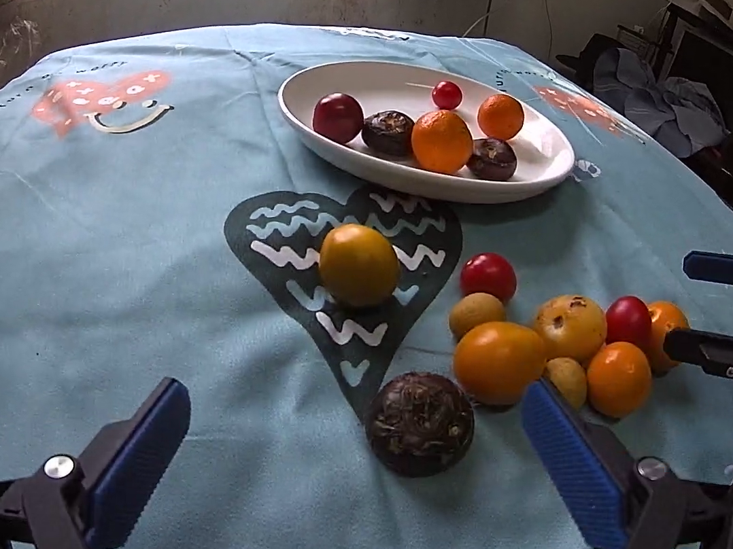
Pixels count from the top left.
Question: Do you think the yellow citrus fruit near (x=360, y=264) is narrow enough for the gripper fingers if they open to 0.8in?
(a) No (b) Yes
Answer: a

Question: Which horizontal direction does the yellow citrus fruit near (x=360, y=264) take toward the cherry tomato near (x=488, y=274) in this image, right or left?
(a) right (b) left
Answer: a

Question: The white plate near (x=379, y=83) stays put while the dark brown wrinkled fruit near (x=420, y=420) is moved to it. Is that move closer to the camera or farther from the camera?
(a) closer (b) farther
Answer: b

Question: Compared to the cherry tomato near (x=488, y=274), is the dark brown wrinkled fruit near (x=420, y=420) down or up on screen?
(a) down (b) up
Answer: a

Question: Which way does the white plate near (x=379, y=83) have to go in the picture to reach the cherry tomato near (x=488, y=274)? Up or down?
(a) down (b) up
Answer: a

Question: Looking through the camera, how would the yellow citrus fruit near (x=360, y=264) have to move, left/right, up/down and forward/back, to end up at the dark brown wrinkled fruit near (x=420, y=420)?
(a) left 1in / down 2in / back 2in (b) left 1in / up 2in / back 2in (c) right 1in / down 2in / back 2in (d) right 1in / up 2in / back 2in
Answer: c

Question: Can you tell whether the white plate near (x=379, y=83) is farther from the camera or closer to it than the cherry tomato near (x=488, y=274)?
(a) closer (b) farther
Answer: b

